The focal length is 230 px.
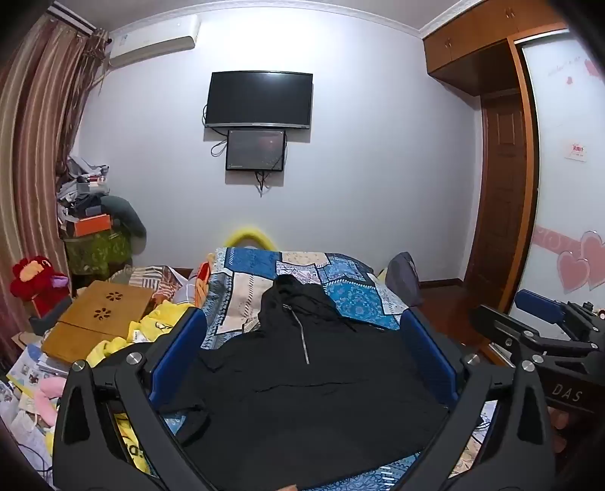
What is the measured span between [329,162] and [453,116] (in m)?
1.369

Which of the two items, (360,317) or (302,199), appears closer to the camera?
(360,317)

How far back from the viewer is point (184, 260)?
166.6 centimetres

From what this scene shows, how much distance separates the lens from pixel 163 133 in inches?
53.85

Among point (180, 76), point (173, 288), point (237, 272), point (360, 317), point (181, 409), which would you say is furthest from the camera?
point (180, 76)

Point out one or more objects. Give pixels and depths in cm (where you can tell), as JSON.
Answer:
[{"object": "black hooded zip sweatshirt", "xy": [302, 392], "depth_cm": 37.3}, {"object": "cluttered stand", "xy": [95, 234]}, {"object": "red plush toy", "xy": [34, 279]}, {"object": "wooden lap desk", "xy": [102, 318]}, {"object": "wardrobe", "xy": [502, 188]}, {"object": "patchwork bed cover", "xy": [246, 301], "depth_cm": 74.0}]

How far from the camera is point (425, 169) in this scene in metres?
1.710

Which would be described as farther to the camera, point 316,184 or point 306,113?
point 316,184

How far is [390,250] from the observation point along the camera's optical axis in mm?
1871

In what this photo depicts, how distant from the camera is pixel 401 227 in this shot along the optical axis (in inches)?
71.79

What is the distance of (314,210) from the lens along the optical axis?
5.561 feet

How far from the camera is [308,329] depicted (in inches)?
22.41

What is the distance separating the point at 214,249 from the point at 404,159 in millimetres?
1658

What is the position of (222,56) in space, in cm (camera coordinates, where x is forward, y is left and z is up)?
(125.7, 61.4, 141.9)

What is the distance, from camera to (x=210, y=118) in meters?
1.339

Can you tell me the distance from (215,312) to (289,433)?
0.517m

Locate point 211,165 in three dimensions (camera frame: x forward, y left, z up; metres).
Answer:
(1.502, 0.649, 0.553)

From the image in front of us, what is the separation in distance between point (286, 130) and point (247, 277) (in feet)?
3.780
